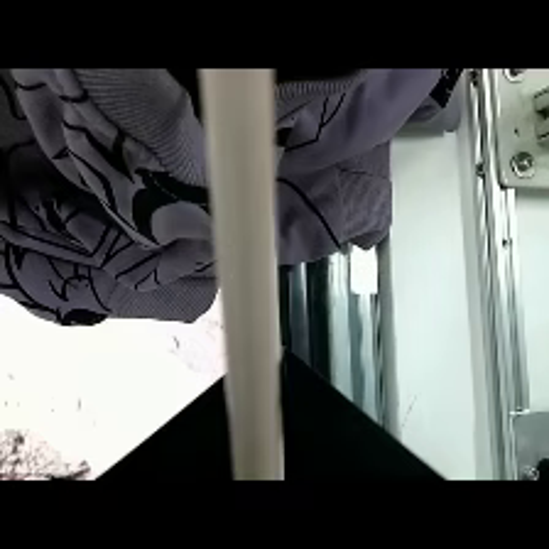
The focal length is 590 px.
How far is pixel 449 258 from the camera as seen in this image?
1.343 ft

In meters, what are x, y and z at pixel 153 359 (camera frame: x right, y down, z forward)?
(-0.056, 0.041, 0.322)

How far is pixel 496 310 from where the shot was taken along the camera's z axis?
413mm

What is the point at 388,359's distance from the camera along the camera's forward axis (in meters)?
0.389

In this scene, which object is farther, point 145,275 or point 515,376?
point 515,376

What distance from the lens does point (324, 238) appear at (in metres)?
0.349

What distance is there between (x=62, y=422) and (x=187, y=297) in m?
0.092

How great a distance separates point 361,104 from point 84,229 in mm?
160

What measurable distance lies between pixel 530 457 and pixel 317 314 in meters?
0.188

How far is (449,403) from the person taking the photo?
40.3cm

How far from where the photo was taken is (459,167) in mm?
416

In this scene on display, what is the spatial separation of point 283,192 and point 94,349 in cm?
13.9

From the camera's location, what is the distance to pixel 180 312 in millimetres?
324

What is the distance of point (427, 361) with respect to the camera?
0.399 meters

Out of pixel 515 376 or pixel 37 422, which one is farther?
pixel 515 376

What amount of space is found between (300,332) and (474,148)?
184 millimetres

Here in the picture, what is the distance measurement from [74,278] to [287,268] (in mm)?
135

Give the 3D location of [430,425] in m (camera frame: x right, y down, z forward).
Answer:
(0.117, 0.095, 0.396)

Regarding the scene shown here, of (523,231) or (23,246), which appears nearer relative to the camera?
(23,246)

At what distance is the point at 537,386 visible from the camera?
0.421m

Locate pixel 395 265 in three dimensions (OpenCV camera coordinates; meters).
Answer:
(0.093, -0.012, 0.394)
